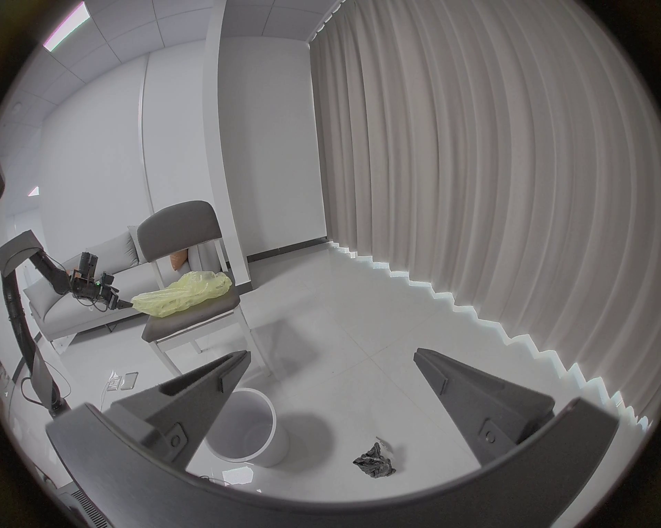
1. In this picture, how far from the camera is point (184, 141)?
124.5 cm.
2. Find the distance between point (216, 201) and point (366, 135).
134.0 cm.
3. I want the one farther from the camera, point (339, 395) or point (216, 201).
Point (216, 201).
4. What's the z-distance of point (404, 130) from the camera?
102.4 cm.
5. distance from camera to point (281, 291)?
143.2 cm.
6. Where along the depth axis is point (366, 135), counting from the camera?
133.2 cm.
